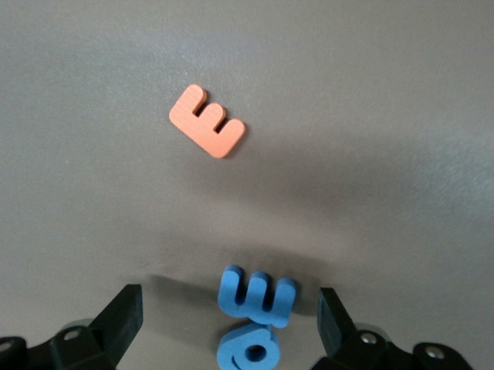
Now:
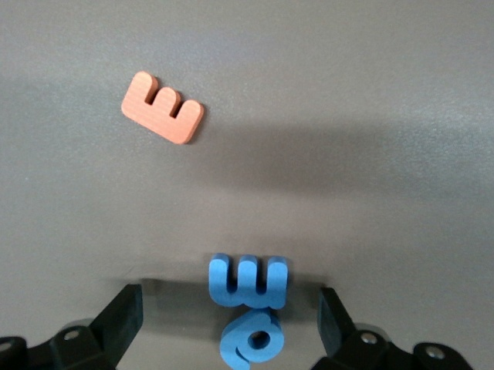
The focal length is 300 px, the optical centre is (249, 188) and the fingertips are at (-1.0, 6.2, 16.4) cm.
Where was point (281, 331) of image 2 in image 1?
[278, 347]
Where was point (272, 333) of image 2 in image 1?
[269, 349]
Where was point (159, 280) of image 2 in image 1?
[171, 279]
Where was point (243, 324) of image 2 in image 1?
[243, 336]
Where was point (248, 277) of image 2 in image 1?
[256, 293]
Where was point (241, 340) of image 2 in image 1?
[238, 350]
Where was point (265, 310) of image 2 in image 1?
[266, 326]
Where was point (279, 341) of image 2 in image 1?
[274, 357]
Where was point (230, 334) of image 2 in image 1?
[229, 343]
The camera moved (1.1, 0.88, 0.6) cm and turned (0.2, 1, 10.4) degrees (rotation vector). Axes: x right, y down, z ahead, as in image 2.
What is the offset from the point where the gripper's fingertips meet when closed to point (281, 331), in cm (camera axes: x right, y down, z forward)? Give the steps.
Match in image 1: (278, 347)
Lens distortion: small
Without the rotation = (278, 347) rotated by (-0.2, -1, -10.4) degrees = (301, 341)
Shift in x = 301 − 281 = 20 px
Pixels from centre = 301 − 249 = 52 px
Depth = (focal length × move right − pixels from centre × move ahead) ÷ shift = (300 × 1.1 − 52 × 0.6) ÷ 20 = (330 − 31.2) ÷ 20 = 298.8 ÷ 20 = 14.9 cm
Right of the camera = (x − centre x) × depth ÷ focal length = (281 − 249) × 14.9 ÷ 300 = 1.6 cm
Down from the camera = (y − centre y) × depth ÷ focal length = (331 − 188) × 14.9 ÷ 300 = 7.1 cm
Offset = (right, down, depth) − fingertips = (1.6, 7.1, 14.9) − (-1.0, 6.2, 16.4) = (2.6, 0.9, -1.5) cm
If I closed now, would that point be between the fingertips? maybe
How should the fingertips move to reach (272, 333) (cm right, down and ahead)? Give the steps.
Match in image 1: (269, 349)
Lens distortion: small
Without the rotation = (269, 349) rotated by (-0.2, -1, -10.4) degrees = (293, 344)
Shift in x = 293 − 272 = 21 px
Pixels from centre = 293 − 249 = 44 px
Depth = (focal length × move right − pixels from centre × move ahead) ÷ shift = (300 × 1.1 − 44 × 0.6) ÷ 21 = (330 − 26.4) ÷ 21 = 303.6 ÷ 21 = 14.5 cm
Right of the camera = (x − centre x) × depth ÷ focal length = (272 − 249) × 14.5 ÷ 300 = 1.1 cm
Down from the camera = (y − centre y) × depth ÷ focal length = (333 − 188) × 14.5 ÷ 300 = 7.0 cm
Offset = (right, down, depth) − fingertips = (1.1, 7.0, 14.5) − (-1.0, 6.2, 16.4) = (2.1, 0.8, -1.9) cm
If I closed now, would that point be between the fingertips? maybe
